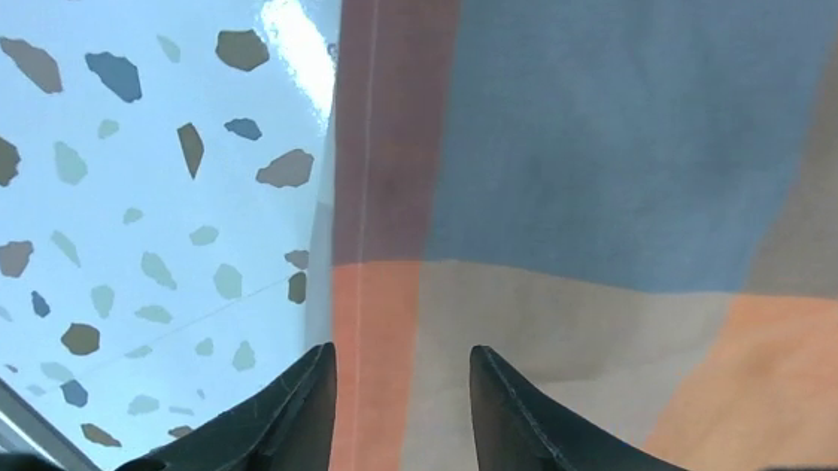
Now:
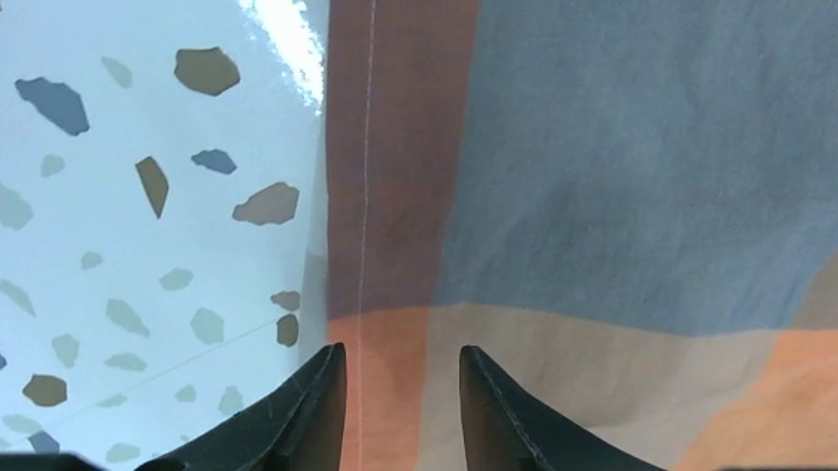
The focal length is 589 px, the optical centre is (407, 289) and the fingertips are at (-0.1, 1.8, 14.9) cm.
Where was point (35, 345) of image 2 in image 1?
[76, 294]
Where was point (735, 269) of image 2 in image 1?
[687, 231]
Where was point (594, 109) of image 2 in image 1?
[559, 81]
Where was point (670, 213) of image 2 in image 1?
[628, 179]
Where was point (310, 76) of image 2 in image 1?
[326, 57]
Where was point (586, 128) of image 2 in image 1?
[553, 98]
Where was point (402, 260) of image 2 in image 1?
[395, 218]
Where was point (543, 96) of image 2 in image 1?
[516, 67]
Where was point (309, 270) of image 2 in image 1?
[318, 230]
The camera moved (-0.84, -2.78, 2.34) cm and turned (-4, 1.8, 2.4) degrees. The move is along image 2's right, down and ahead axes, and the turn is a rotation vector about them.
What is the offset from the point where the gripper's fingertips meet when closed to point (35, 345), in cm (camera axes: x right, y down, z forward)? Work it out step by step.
Match in image 1: (76, 294)
Lens distortion: small
Corrected for the turn = (76, 294) rotated by (4, -1.8, -2.4) degrees = (50, 267)
Parallax in y = 267 - 345 = -78 px
Pixels from centre = 267 - 289 = -22 px
Depth = (focal length · move down - pixels from centre · move ahead) / parallax = (589 · (-2.78) - (-22) · 2.34) / (-78) = (-1637.42 - (-51.48)) / (-78) = -1585.94 / (-78) = 20.3 cm
Right of the camera ≈ -13.0 cm
Down from the camera ≈ 1.9 cm
Offset = (right, down, depth) - fingertips = (-13.0, 1.9, 20.3) - (-0.1, 1.8, 14.9) = (-12.9, 0.1, 5.4) cm
Would the fingertips close on that exact spot? no
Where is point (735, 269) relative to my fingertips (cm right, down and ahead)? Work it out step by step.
Match in image 1: (687, 231)
Lens distortion: small
Corrected for the turn = (687, 231) rotated by (4, -1.8, -2.4) degrees = (664, 179)
Parallax in y = 179 - 269 = -90 px
Pixels from centre = 179 - 289 = -110 px
Depth = (focal length · move down - pixels from centre · move ahead) / parallax = (589 · (-2.78) - (-110) · 2.34) / (-90) = (-1637.42 - (-257.4)) / (-90) = -1380.02 / (-90) = 15.3 cm
Right of the camera = (x - centre x) · depth / focal length = (735 - 407) · 15.3 / 589 = 8.5 cm
Down from the camera = (y - centre y) · depth / focal length = (269 - 289) · 15.3 / 589 = -0.5 cm
Offset = (right, down, depth) - fingertips = (8.5, -0.5, 15.3) - (-0.1, 1.8, 14.9) = (8.6, -2.3, 0.4) cm
Would the fingertips close on that exact spot? no
